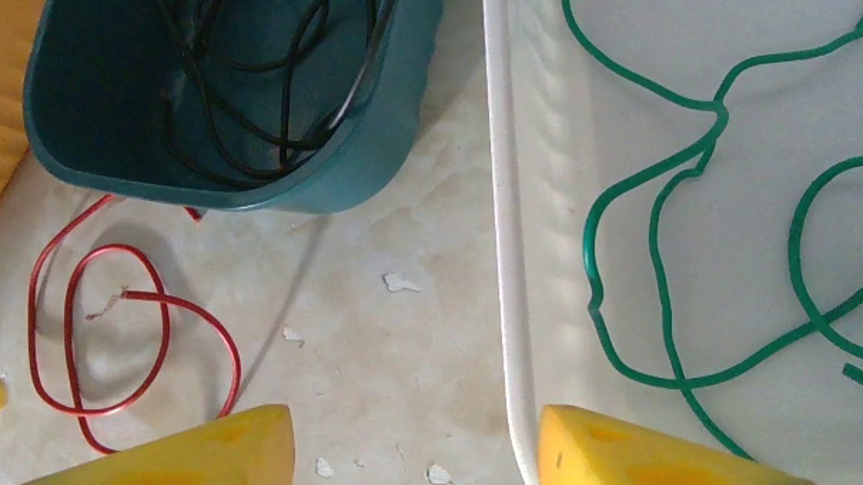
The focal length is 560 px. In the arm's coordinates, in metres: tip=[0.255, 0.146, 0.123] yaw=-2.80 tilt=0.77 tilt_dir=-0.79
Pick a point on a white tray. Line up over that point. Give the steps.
White tray: pixel (495, 157)
Spot straight below the gripper: (491, 407)
Gap right in the image: about 0.004 m
Gap up in the image: about 0.063 m
Image right, in the arm's axes = (cos(yaw), sin(yaw)) = (cos(-2.80), sin(-2.80)) = (-0.942, -0.335)
Image up, in the arm's axes = (-sin(yaw), cos(yaw)) = (0.335, -0.942)
Move = gap right * image right + gap up * image up = 0.004 * (-0.942, -0.335) + 0.063 * (0.335, -0.942) = (0.017, -0.061) m
New position = tip + move = (0.255, 0.146) + (0.017, -0.061) = (0.272, 0.085) m
Length of the move = sqrt(0.017^2 + (-0.061)^2) = 0.063 m
Lined up before moving (within 0.02 m)? 0.063 >= 0.02, so no
